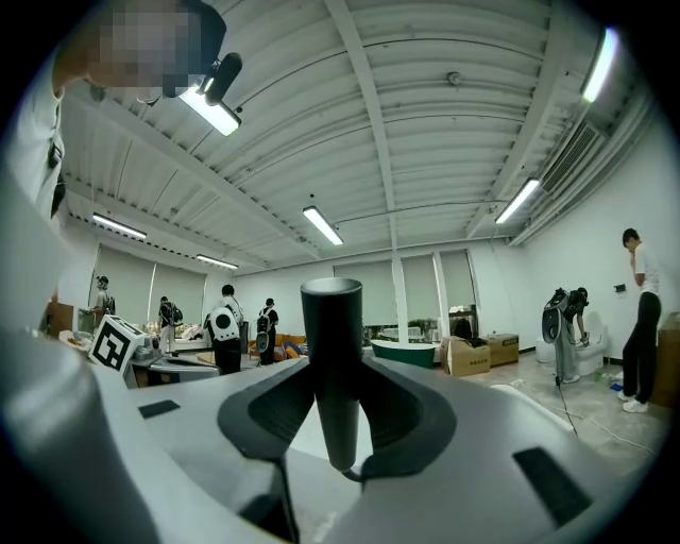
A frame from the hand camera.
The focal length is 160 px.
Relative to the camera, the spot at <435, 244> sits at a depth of 11.0 ft.
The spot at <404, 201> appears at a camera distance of 7.2 ft.
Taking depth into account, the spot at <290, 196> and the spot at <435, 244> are 10.5 ft apart.
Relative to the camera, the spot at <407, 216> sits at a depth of 8.4 ft.
